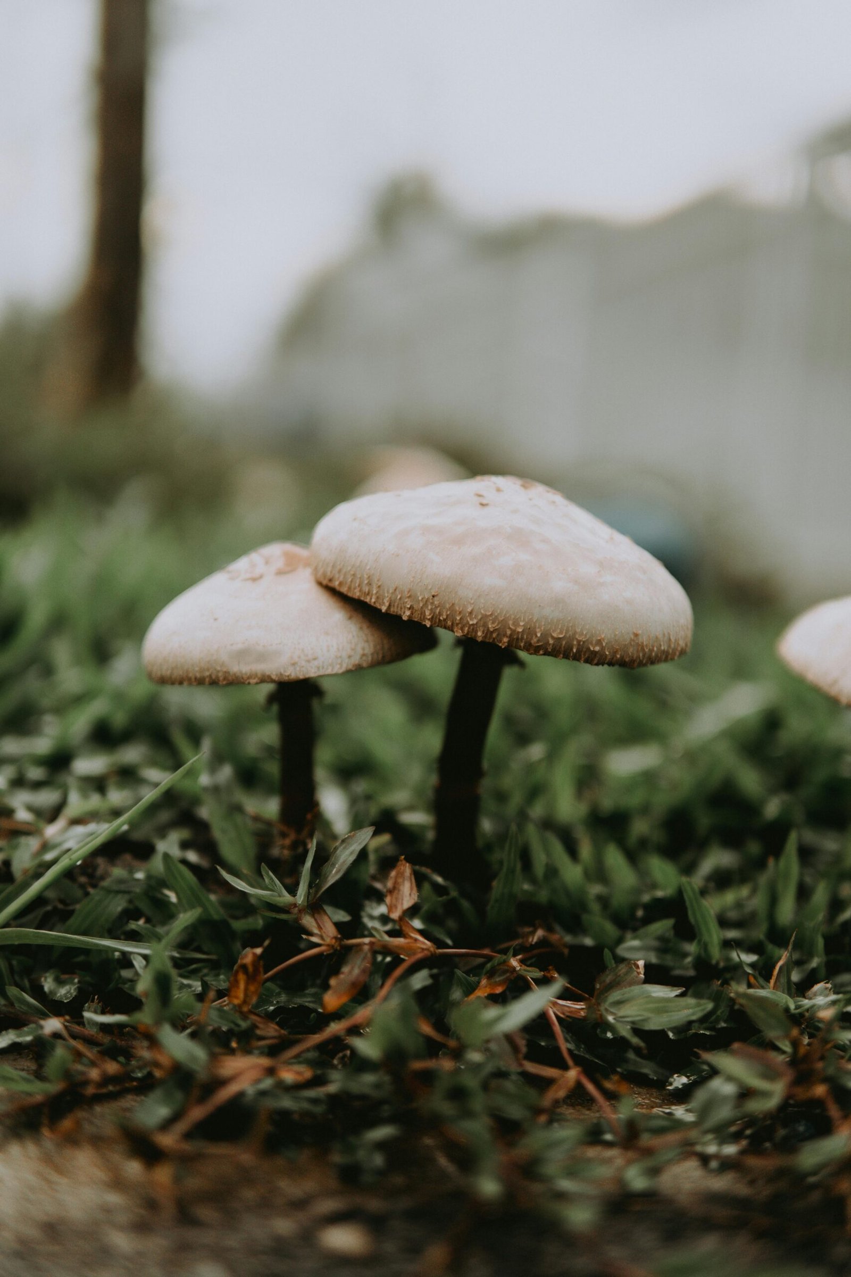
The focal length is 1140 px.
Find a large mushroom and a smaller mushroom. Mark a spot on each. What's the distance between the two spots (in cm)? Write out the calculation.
Large mushroom: pixel (498, 602), depth ~ 29.7 cm
Smaller mushroom: pixel (277, 652), depth ~ 31.3 cm
Difference in the image plane ~ 6.1 cm
Depth difference = 31.3 - 29.7 = 1.6 cm
Distance = sqrt(difference in the image plane**2 + depth difference**2) = sqrt(6.1**2 + 1.6**2) = 6.3 cm
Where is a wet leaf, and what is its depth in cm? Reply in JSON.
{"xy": [703, 923], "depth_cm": 34.8}
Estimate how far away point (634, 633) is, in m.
0.304
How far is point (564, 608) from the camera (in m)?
0.298
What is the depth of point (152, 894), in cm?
35.1
